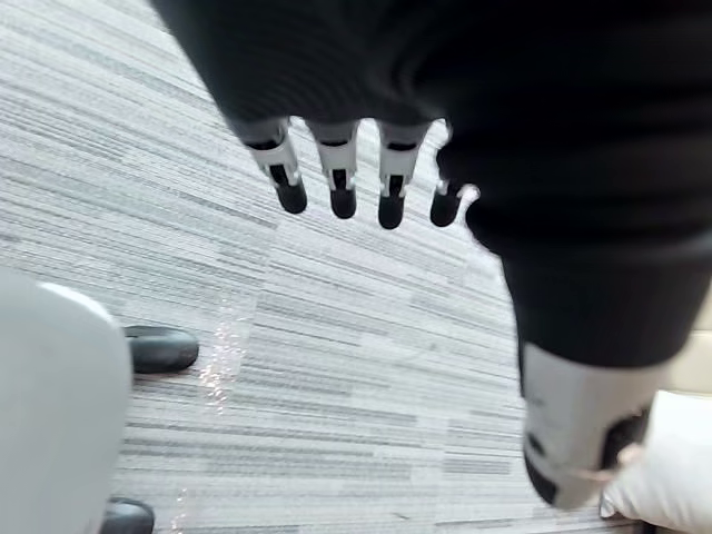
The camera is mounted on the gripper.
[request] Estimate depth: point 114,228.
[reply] 48.4 centimeters
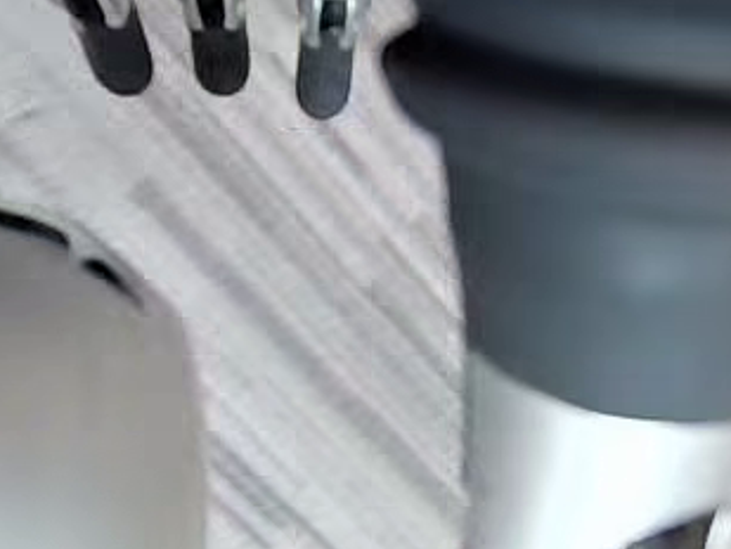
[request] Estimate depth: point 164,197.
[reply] 63.0 centimeters
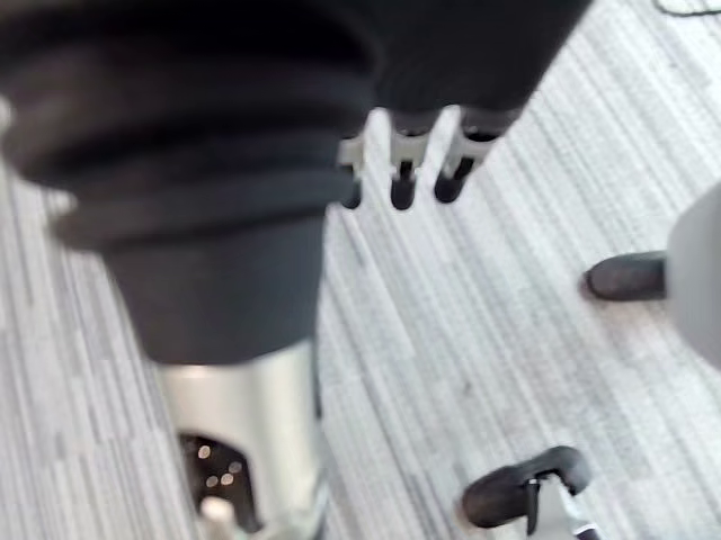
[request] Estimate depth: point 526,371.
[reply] 51.3 centimeters
